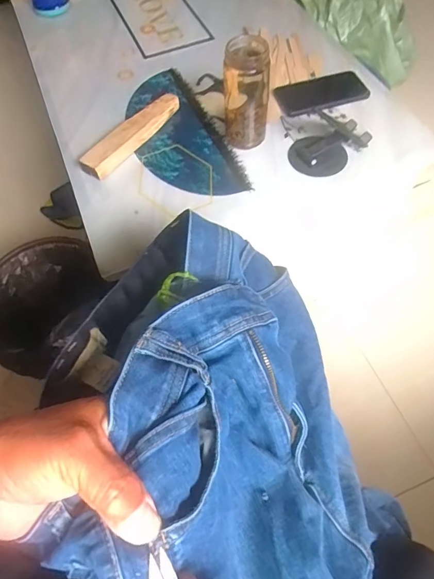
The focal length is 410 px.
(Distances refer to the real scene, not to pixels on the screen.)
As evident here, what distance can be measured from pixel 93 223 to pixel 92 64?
1.282 ft

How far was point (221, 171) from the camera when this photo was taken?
2.238 ft

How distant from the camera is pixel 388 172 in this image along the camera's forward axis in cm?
69.7

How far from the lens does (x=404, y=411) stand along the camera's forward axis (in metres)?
0.850

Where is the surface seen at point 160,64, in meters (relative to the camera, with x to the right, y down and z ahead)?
(-0.118, -0.470, 0.858)

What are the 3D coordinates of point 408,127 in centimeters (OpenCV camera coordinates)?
(32.1, -27.2, 68.8)

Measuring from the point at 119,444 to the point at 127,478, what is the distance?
0.029 m

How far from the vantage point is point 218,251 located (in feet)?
1.251

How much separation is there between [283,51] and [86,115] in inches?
16.10

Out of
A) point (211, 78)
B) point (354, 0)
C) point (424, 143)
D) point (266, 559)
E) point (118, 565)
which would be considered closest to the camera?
point (118, 565)

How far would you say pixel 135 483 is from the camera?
0.233m

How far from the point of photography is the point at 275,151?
68.8 cm

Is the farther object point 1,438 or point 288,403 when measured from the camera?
point 288,403

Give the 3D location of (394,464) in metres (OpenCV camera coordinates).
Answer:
(0.354, 0.349, 0.818)

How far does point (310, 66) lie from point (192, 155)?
0.315 meters

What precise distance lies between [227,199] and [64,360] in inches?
15.57

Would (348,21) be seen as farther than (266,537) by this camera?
Yes

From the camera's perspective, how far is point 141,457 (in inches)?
9.83

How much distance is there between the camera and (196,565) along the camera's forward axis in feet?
0.819

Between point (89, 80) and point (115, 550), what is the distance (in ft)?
2.692

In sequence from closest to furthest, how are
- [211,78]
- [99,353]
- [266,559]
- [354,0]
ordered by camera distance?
[266,559] → [99,353] → [211,78] → [354,0]

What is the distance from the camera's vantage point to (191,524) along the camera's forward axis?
237mm

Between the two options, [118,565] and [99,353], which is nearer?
[118,565]
